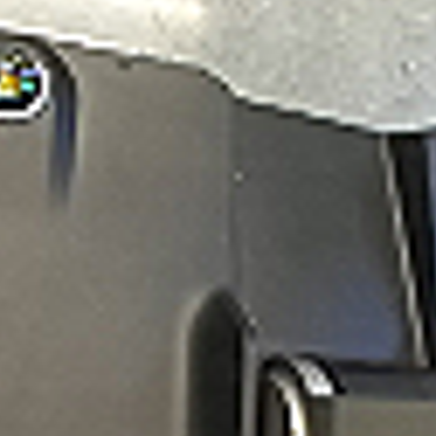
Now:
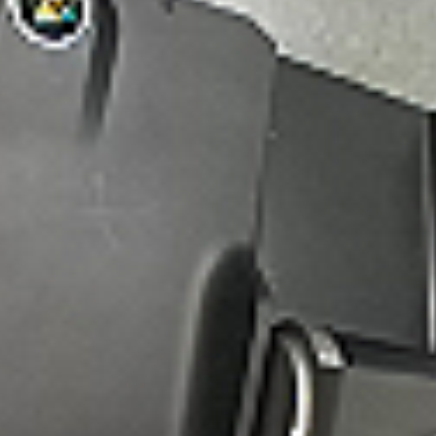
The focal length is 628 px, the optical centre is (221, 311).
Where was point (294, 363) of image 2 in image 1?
[286, 397]
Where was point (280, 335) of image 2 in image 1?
[269, 371]
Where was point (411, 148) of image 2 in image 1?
[374, 172]
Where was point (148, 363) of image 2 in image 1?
[143, 416]
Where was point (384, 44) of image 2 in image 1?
[336, 73]
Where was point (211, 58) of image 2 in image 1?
[169, 112]
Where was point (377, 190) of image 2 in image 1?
[346, 216]
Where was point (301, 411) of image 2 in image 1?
out of view
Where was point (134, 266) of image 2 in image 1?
[118, 322]
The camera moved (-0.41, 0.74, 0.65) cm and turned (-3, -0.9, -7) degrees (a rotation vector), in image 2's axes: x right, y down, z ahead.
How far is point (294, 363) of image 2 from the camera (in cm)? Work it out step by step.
Same point in image 1: (286, 397)
Lens distortion: small
With the camera's turn undone = (286, 397) rotated by (3, 0.9, 7) degrees = (287, 372)
Disparity in y = 372 - 363 = 9 px, too small to triangulate
Estimated depth ≈ 37.1 cm
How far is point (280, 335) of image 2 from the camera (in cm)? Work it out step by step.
Same point in image 1: (269, 371)
Lens distortion: small
With the camera's turn undone = (269, 371) rotated by (3, 0.9, 7) degrees = (273, 344)
Disparity in y = 344 - 335 = 9 px, too small to triangulate
Estimated depth ≈ 39.1 cm
